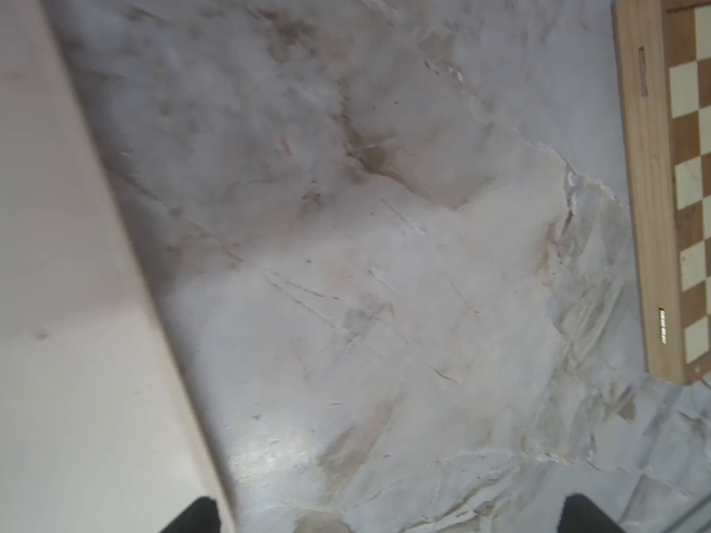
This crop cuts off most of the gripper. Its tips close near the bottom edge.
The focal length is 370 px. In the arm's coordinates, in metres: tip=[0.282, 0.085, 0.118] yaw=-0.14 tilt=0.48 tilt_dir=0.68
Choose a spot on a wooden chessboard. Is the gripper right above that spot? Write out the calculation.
Wooden chessboard: pixel (701, 25)
Where the gripper would land: (326, 386)
Offset right in the image ≈ 0.212 m
Offset up in the image ≈ 0.186 m
Image right, in the arm's axes = (cos(yaw), sin(yaw)) = (cos(-0.14), sin(-0.14)) = (0.990, -0.140)
Image up, in the arm's axes = (-sin(yaw), cos(yaw)) = (0.140, 0.990)
Move = offset right · image right + offset up · image up = 0.212 · (0.990, -0.140) + 0.186 · (0.140, 0.990) = (0.236, 0.154) m
Goal = tip + move = (0.282, 0.085) + (0.236, 0.154) = (0.518, 0.239) m
Length of the move = √(0.236² + 0.154²) = 0.282 m
Lined up (within 0.02 m)? 0.282 ≥ 0.02, so no
